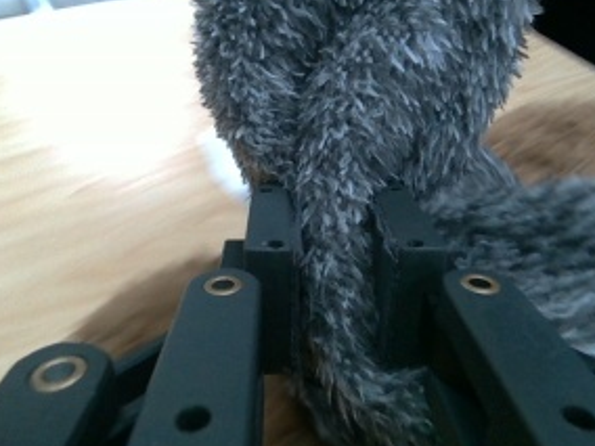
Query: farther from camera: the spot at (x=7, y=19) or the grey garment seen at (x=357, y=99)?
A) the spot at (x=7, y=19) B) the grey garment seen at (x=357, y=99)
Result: A
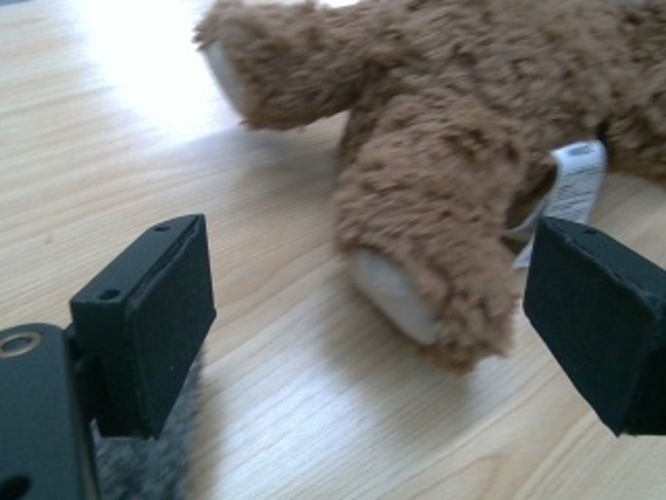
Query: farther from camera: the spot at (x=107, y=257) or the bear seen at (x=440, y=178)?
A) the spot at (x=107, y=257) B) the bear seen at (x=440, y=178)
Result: A
